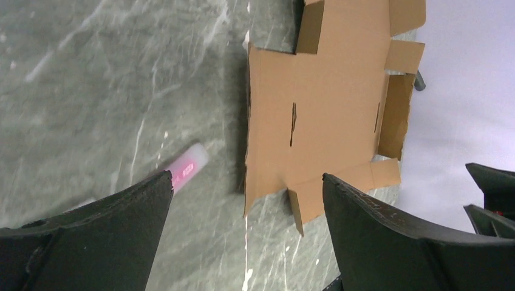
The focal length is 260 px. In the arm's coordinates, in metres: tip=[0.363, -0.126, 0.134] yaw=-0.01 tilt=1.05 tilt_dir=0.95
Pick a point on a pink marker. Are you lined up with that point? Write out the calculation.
Pink marker: at (184, 168)
Where the gripper would land if lowered vertically: (154, 155)
Gap right in the picture ~ 0.022 m
Gap up in the picture ~ -0.012 m
Picture right, in the arm's axes = (cos(yaw), sin(yaw)) = (cos(-0.01), sin(-0.01)) = (1.000, -0.010)
Picture up, in the arm's axes = (-sin(yaw), cos(yaw)) = (0.010, 1.000)
Move = gap right * picture right + gap up * picture up = 0.022 * (1.000, -0.010) + (-0.012) * (0.010, 1.000) = (0.022, -0.012) m
Goal = tip + move = (0.363, -0.126) + (0.022, -0.012) = (0.385, -0.138) m
Distance to move = sqrt(0.022**2 + (-0.012)**2) = 0.025 m
Lined up (within 0.02 m)? 0.025 >= 0.02, so no
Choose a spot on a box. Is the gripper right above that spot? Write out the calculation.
Box: at (330, 102)
Where the gripper would land if lowered vertically: (154, 155)
Gap right in the picture ~ 0.281 m
Gap up in the picture ~ 0.062 m
Picture right, in the arm's axes = (cos(yaw), sin(yaw)) = (cos(-0.01), sin(-0.01)) = (1.000, -0.010)
Picture up, in the arm's axes = (-sin(yaw), cos(yaw)) = (0.010, 1.000)
Move = gap right * picture right + gap up * picture up = 0.281 * (1.000, -0.010) + 0.062 * (0.010, 1.000) = (0.282, 0.059) m
Goal = tip + move = (0.363, -0.126) + (0.282, 0.059) = (0.645, -0.067) m
Distance to move = sqrt(0.282**2 + 0.059**2) = 0.288 m
Lined up (within 0.02 m)? 0.288 >= 0.02, so no
